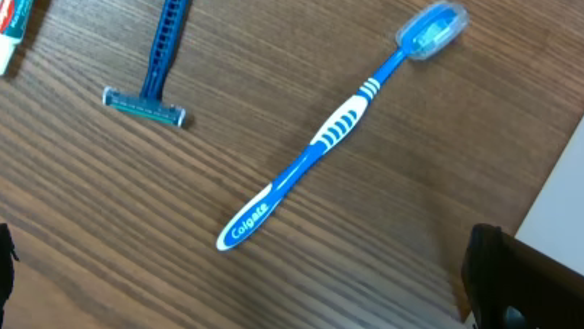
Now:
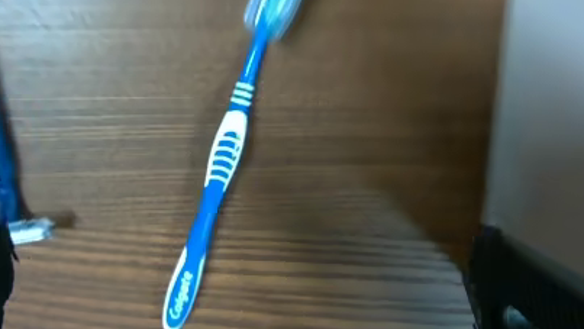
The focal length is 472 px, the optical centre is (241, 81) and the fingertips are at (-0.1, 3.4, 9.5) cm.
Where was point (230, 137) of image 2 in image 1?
[350, 115]
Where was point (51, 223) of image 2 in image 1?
[184, 117]
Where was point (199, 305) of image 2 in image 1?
[251, 238]
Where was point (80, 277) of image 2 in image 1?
[170, 171]
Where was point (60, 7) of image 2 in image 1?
out of view
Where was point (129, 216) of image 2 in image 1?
[235, 141]
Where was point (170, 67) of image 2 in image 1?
[324, 43]
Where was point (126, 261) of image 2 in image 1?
[213, 176]
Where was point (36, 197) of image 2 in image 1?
[172, 92]
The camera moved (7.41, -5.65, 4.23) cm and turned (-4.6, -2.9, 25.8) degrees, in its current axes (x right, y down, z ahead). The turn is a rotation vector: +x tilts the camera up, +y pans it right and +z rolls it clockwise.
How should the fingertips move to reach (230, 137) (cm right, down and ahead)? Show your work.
Match in image 1: (350, 115)
Lens distortion: small
With the camera's turn undone = (350, 115) rotated by (4.6, 2.9, -25.8) degrees = (370, 22)
Parallax in x = 370 − 230 = 140 px
Pixels from centre = 370 − 241 = 129 px
Depth = (focal length × move right − pixels from centre × move ahead) ÷ parallax = (472 × 7.41 − 129 × 4.23) ÷ 140 = (3497.52 − 545.67) ÷ 140 = 2951.85 ÷ 140 = 21.1 cm
Right of the camera = (x − centre x) × depth ÷ focal length = (230 − 241) × 21.1 ÷ 472 = -0.5 cm
Down from the camera = (y − centre y) × depth ÷ focal length = (137 − 81) × 21.1 ÷ 472 = 2.5 cm
From the fingertips = (right, down, depth) − fingertips = (-0.5, 2.5, 21.1) − (-0.1, 3.4, 9.5) = (-0.4, -0.9, 11.6) cm
Between the fingers? no
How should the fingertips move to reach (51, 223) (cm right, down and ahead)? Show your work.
Match in image 1: (184, 117)
Lens distortion: small
With the camera's turn undone = (184, 117) rotated by (4.6, 2.9, -25.8) degrees = (220, 96)
Parallax in x = 220 − 51 = 169 px
Pixels from centre = 220 − 241 = -21 px
Depth = (focal length × move right − pixels from centre × move ahead) ÷ parallax = (472 × 7.41 − (-21) × 4.23) ÷ 169 = (3497.52 − (-88.83)) ÷ 169 = 3586.35 ÷ 169 = 21.2 cm
Right of the camera = (x − centre x) × depth ÷ focal length = (51 − 241) × 21.2 ÷ 472 = -8.5 cm
Down from the camera = (y − centre y) × depth ÷ focal length = (223 − 81) × 21.2 ÷ 472 = 6.4 cm
From the fingertips = (right, down, depth) − fingertips = (-8.5, 6.4, 21.2) − (-0.1, 3.4, 9.5) = (-8.4, 3.0, 11.7) cm
Between the fingers? no
